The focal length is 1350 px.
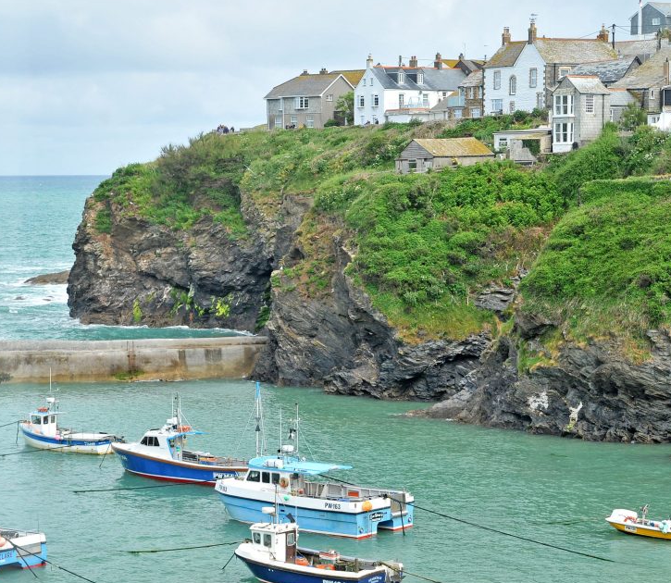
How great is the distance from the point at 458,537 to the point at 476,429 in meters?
20.3

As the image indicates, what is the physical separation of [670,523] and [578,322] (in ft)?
67.2

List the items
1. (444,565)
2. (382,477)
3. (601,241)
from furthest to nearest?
(601,241) > (382,477) > (444,565)

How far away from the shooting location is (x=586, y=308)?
2918 inches

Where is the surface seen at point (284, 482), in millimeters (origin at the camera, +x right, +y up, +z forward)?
(-2206, -8283, 58334)

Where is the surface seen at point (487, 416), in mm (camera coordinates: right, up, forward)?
(8589, -7098, 76280)

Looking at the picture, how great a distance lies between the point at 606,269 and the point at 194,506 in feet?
92.4

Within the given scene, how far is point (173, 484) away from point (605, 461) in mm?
21470

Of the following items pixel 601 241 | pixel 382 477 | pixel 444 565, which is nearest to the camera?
pixel 444 565

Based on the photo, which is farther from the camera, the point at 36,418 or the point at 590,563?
the point at 36,418

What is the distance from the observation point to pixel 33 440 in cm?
7376

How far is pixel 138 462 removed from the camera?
6723 centimetres

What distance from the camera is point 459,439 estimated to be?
72.5 metres

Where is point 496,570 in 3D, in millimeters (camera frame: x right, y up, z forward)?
(6061, -10502, 50663)

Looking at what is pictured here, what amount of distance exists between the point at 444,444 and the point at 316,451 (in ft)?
23.4

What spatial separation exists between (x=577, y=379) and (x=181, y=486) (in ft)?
72.2

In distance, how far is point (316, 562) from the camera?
5057 cm

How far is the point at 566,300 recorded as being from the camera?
75.7 meters

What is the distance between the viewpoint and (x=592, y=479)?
63.6 meters

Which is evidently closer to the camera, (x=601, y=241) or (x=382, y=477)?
(x=382, y=477)

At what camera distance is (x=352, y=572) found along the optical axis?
160 ft

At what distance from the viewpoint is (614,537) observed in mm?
54821

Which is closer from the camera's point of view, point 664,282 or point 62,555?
point 62,555
